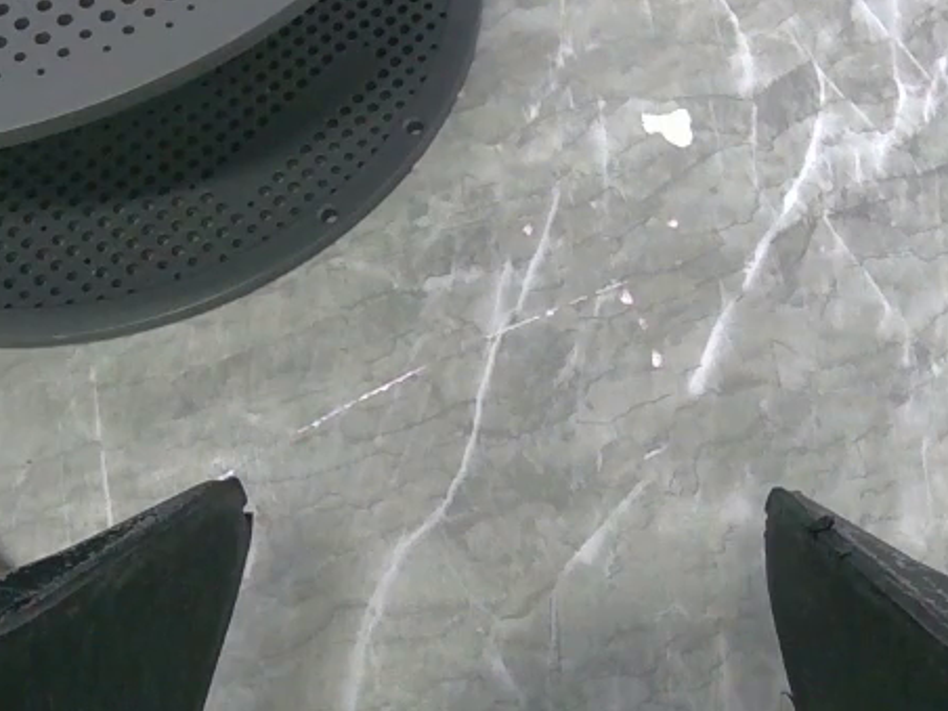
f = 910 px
The left/right displacement of the black disc near column 87, row 233 relative to the tool tip is 93 millimeters left.
The forward distance from the fingertips along the approach axis to the black disc near column 87, row 233 is 70 millimeters.
